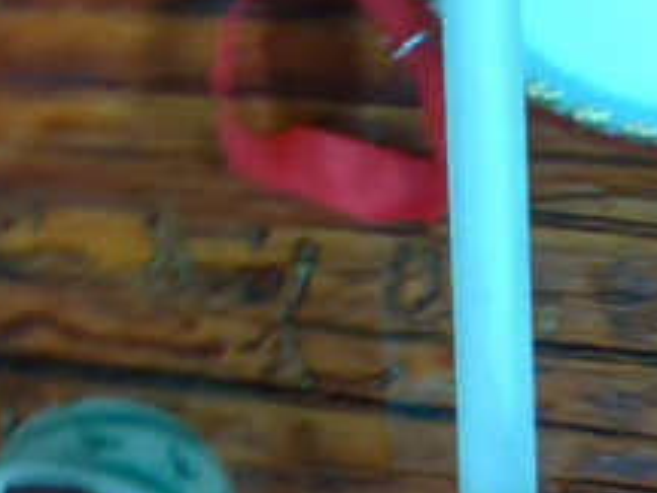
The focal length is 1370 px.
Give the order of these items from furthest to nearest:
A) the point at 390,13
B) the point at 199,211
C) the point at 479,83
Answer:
the point at 199,211 > the point at 390,13 > the point at 479,83

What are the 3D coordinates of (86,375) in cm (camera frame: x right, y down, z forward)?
(-8.1, 4.3, 48.1)

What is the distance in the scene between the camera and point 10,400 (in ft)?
1.59

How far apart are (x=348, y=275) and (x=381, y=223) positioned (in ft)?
0.07

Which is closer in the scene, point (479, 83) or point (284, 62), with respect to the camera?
point (479, 83)

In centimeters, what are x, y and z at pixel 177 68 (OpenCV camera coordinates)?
(-4.8, -5.8, 45.2)

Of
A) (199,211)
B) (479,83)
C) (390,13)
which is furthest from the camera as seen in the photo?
(199,211)

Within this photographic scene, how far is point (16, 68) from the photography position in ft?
1.51

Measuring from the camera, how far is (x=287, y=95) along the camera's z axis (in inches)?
17.65

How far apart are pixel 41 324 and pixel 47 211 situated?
3.9 centimetres

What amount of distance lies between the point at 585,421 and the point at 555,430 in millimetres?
11

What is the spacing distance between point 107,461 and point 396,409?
3.78 inches

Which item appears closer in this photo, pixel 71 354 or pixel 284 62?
pixel 284 62

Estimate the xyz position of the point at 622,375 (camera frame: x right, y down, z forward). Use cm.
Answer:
(9.8, 4.4, 45.4)

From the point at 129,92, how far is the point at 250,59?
4.1 centimetres

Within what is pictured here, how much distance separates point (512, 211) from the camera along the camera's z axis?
6.64 inches

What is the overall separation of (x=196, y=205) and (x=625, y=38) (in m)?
0.19

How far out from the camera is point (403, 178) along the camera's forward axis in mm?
439

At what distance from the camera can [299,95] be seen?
0.45 metres

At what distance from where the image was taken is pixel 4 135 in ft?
1.52

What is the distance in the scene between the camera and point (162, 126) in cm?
45.7

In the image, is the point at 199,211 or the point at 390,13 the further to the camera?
the point at 199,211

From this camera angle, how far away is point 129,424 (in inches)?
18.35
